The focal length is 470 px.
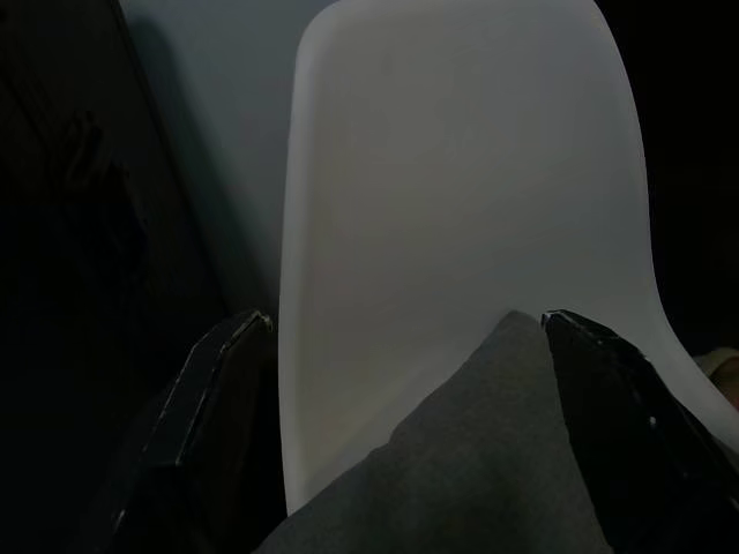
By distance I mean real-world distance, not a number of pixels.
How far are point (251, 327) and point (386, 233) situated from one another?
11.76 inches

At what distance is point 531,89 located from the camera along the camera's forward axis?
0.376 metres

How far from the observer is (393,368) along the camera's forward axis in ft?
1.401

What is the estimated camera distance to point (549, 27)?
1.182ft

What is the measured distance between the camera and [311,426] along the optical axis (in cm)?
39.3

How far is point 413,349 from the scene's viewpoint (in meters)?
0.436

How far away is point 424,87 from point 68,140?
24.6 centimetres

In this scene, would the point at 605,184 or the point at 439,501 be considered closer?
the point at 439,501

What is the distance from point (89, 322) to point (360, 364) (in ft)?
0.690

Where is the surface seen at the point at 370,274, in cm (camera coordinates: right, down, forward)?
(-0.2, -0.2, 39.6)

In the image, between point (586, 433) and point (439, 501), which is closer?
point (586, 433)

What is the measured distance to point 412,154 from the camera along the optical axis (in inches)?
14.69

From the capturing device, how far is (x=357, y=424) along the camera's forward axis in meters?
0.407

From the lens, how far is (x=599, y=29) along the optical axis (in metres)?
0.363

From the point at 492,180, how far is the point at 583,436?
333 millimetres

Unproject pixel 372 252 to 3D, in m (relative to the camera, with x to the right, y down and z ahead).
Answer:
(0.000, -0.020, 0.390)

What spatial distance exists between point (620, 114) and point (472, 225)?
0.150m

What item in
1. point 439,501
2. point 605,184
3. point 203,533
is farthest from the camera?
point 605,184

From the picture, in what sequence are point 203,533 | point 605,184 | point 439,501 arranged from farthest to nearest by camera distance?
point 605,184 → point 439,501 → point 203,533

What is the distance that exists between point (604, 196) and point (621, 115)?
6.9 cm

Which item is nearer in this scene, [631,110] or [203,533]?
[203,533]

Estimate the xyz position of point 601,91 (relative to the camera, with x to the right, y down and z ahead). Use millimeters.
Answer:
(185, -149, 380)

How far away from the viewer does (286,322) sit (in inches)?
14.76
